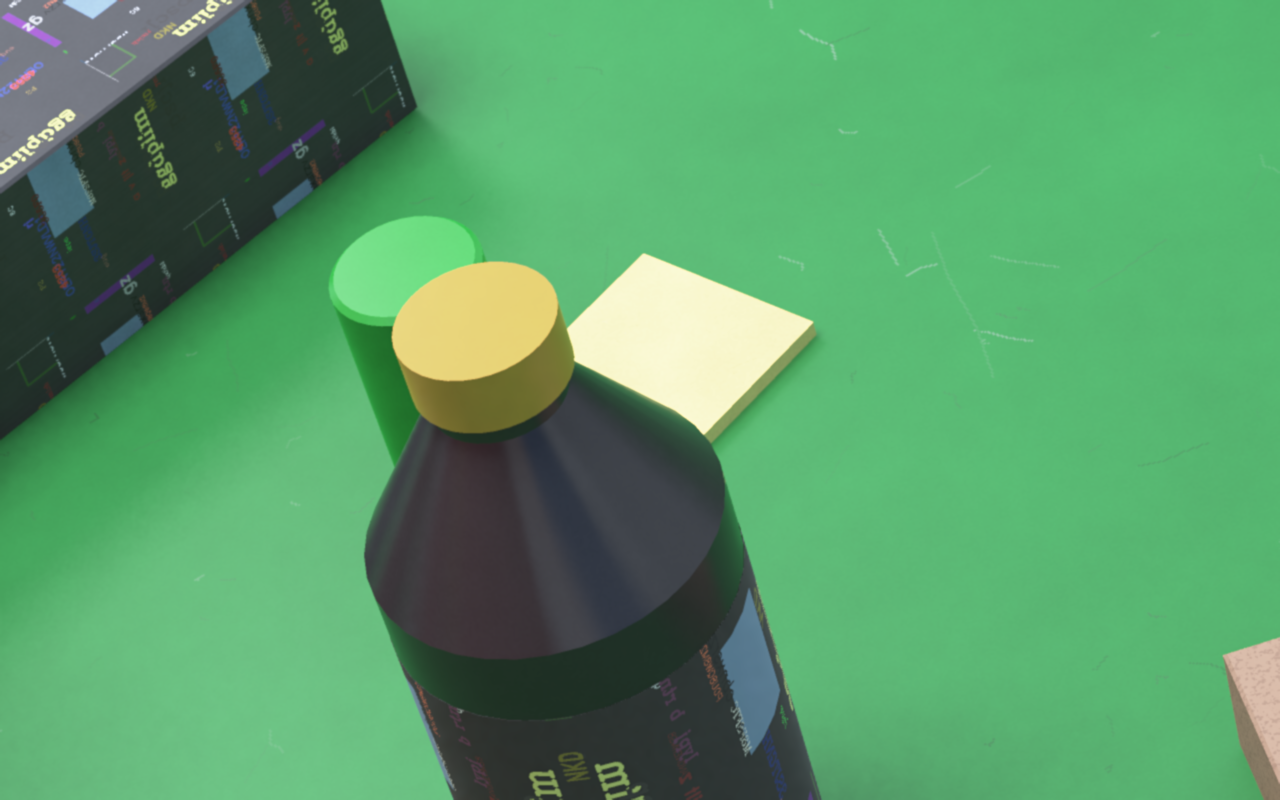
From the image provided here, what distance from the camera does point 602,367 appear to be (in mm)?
956

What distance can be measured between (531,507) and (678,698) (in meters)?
0.049

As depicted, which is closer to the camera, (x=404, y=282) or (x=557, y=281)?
(x=404, y=282)

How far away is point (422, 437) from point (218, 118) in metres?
0.277

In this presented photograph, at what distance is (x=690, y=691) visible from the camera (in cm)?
75.5

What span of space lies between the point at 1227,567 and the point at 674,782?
0.164m

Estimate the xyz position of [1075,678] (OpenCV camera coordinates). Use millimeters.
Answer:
(91, 58, 861)

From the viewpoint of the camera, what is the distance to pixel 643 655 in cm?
74.3

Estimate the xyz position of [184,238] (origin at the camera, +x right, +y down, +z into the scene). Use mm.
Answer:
(-111, -39, 1007)

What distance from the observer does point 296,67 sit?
1.011m

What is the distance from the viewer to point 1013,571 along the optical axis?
0.887 meters

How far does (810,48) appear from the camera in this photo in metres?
1.029

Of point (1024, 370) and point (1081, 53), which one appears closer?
point (1024, 370)

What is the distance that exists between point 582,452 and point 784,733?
0.087 m

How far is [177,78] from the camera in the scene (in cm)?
98.5

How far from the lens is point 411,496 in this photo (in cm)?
74.4

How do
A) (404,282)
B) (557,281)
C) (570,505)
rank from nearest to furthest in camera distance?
(570,505), (404,282), (557,281)
